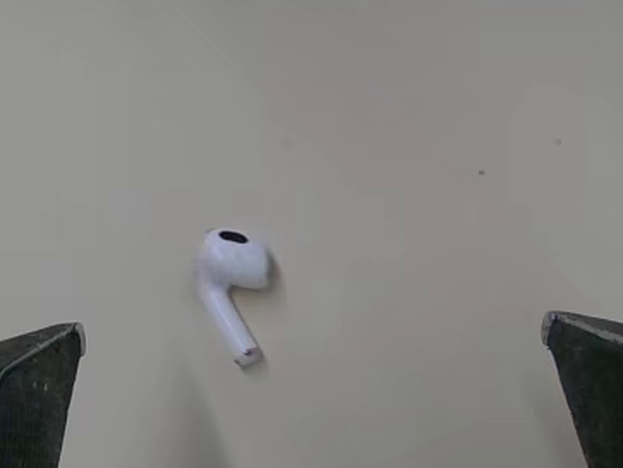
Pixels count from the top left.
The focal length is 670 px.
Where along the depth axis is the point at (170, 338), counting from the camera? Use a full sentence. Judging by eye, the point at (170, 338) is 14.9 cm from the camera.
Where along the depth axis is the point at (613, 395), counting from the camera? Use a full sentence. Judging by eye, the point at (613, 395) is 8.6 cm from the camera.
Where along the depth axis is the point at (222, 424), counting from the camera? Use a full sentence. Judging by eye, the point at (222, 424) is 14.1 cm from the camera.
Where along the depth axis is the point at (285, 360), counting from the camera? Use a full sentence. Judging by eye, the point at (285, 360) is 14.8 cm from the camera.
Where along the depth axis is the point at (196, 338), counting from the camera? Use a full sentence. Judging by eye, the point at (196, 338) is 14.9 cm from the camera.
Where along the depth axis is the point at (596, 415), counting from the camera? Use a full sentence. Judging by eye, the point at (596, 415) is 9.0 cm from the camera.
